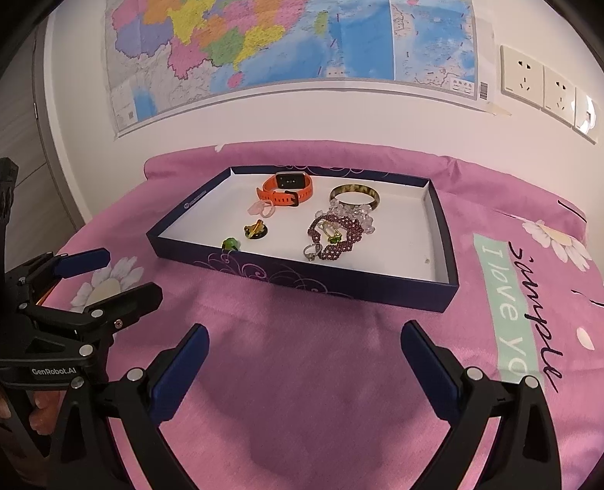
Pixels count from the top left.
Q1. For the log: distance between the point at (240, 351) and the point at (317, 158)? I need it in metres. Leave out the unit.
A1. 0.328

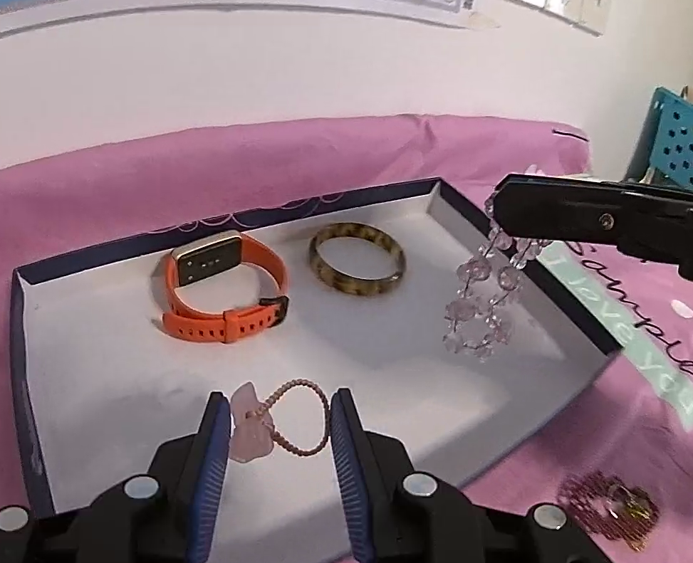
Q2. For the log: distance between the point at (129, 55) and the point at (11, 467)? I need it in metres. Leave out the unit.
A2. 0.255

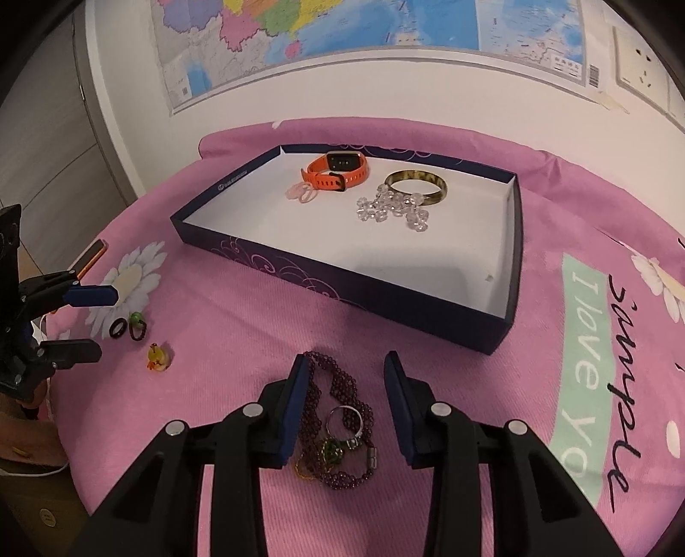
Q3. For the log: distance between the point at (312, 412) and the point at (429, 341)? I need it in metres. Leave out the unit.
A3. 0.072

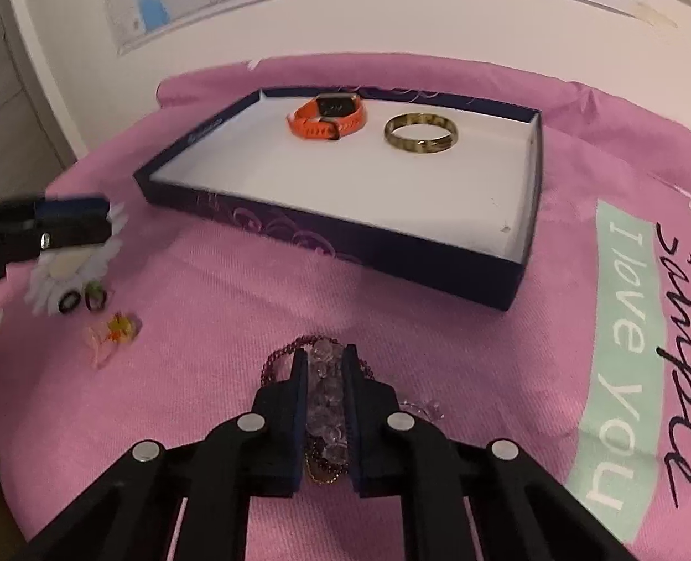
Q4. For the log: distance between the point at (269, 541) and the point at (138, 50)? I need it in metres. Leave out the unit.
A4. 0.841

